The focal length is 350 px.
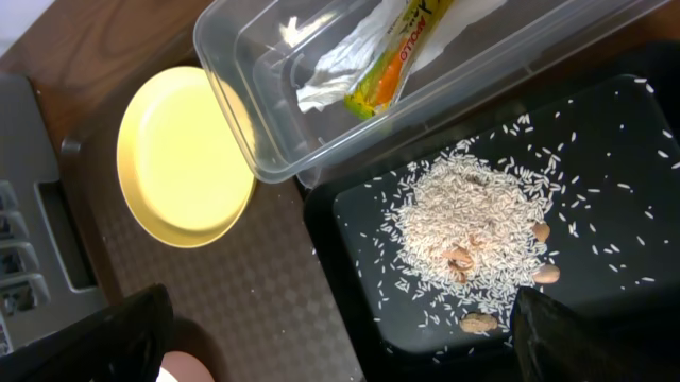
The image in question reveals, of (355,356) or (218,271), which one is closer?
(355,356)

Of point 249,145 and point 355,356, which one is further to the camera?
point 355,356

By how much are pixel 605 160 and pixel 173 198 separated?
0.395 m

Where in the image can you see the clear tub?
(446, 97)

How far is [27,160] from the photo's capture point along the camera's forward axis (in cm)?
42.9

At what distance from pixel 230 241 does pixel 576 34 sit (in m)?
0.343

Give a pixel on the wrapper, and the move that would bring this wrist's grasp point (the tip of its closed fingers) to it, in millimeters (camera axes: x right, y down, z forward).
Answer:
(398, 53), offset (45, -133, 154)

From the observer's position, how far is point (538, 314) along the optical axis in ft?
0.261

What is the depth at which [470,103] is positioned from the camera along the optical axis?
0.858 ft

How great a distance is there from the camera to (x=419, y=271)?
0.289 metres

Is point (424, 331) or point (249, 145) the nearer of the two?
point (249, 145)

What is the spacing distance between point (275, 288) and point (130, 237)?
204mm

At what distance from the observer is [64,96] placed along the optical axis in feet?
1.468

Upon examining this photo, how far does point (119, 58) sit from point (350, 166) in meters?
0.319

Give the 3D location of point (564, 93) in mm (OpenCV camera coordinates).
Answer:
(163, -69, 245)

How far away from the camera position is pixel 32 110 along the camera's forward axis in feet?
1.507

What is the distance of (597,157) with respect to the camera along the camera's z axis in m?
0.240

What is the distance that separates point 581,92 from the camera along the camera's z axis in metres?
0.241

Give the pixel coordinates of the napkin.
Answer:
[324, 79]

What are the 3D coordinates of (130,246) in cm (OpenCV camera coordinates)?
(-24.8, 6.9, 41.1)
